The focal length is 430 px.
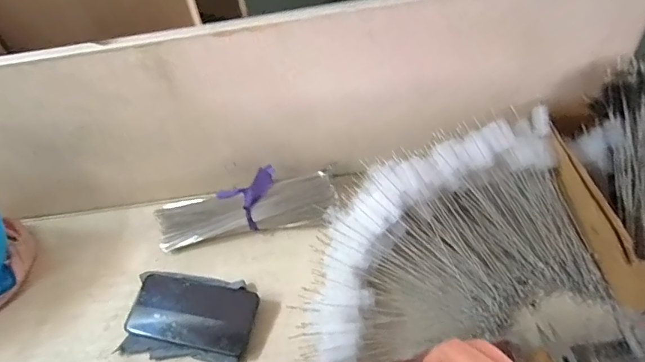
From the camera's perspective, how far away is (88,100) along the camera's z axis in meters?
0.554

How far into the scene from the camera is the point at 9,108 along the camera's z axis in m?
0.550

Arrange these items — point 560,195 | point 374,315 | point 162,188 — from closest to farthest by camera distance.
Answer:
point 374,315 < point 560,195 < point 162,188

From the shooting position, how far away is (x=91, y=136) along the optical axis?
59.8cm

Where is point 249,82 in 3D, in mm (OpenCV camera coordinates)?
(-93, -126, 550)

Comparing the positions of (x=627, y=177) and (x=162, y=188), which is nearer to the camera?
(x=627, y=177)

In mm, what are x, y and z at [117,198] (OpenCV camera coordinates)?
(-321, 27, 677)

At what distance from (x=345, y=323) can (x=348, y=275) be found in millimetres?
65

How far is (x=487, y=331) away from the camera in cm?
50.4

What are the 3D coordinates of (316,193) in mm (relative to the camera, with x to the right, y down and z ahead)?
(-9, 18, 611)

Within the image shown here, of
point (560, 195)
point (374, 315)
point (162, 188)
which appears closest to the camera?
point (374, 315)

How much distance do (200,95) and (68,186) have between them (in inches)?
10.73

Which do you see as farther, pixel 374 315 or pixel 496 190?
pixel 496 190

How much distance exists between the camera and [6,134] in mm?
580

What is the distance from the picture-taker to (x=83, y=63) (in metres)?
0.510

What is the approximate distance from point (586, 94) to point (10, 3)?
1620 mm

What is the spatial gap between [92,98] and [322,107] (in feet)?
0.966

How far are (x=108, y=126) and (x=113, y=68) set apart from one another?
99 millimetres

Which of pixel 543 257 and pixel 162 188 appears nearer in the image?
pixel 543 257

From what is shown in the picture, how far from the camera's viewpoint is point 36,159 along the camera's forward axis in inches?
24.30

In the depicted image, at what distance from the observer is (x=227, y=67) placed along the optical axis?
53.5cm

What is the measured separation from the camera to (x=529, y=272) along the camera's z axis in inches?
21.30

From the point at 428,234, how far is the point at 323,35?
0.270 meters
